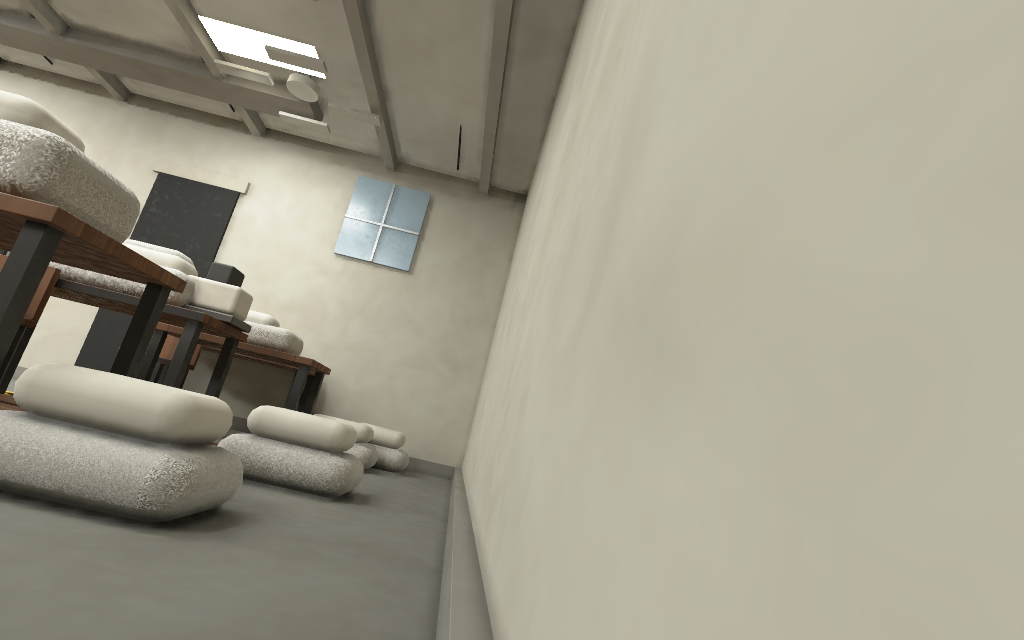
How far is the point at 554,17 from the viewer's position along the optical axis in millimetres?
3271

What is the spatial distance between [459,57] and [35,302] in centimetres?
296.2

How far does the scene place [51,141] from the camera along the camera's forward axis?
1584 millimetres

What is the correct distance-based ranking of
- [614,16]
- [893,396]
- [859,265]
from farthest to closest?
1. [614,16]
2. [859,265]
3. [893,396]

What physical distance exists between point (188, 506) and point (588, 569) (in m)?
1.304

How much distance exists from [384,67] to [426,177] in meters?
1.483

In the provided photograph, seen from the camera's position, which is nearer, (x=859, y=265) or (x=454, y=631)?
(x=859, y=265)

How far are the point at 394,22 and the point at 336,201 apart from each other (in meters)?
2.152

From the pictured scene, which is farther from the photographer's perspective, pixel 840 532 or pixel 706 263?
pixel 706 263

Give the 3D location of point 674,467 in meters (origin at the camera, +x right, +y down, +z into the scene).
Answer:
(0.083, 0.075, 0.266)

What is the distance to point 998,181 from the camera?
12.5 cm

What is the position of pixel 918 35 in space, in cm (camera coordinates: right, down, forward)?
(12.9, -9.0, 16.5)

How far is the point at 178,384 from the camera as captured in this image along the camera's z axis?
2.728 metres

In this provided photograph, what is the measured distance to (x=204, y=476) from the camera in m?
1.347

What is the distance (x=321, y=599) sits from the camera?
3.399 feet

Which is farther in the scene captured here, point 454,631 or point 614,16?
point 614,16

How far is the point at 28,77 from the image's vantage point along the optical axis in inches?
208.24

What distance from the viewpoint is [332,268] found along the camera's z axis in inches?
203.63

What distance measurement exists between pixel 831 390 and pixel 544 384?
0.645 meters

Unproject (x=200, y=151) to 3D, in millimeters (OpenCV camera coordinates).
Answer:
(-3166, -1713, 5302)

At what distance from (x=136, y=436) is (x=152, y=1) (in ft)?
13.741

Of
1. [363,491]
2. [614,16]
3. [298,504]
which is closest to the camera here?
[614,16]

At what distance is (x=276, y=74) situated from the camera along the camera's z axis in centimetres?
450.4
